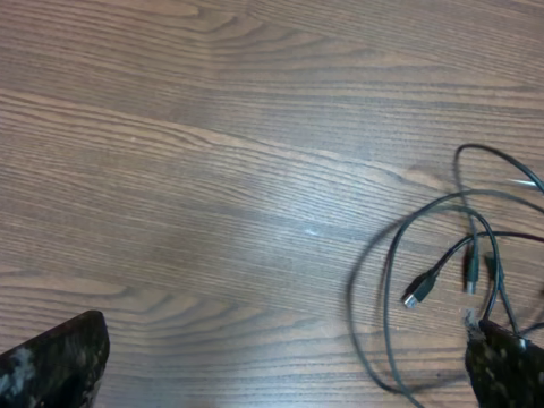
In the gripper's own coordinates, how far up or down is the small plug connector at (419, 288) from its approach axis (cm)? It's 16.7 cm down in the gripper's frame.
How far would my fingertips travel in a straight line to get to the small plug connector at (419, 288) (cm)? About 30.8 cm straight-line.
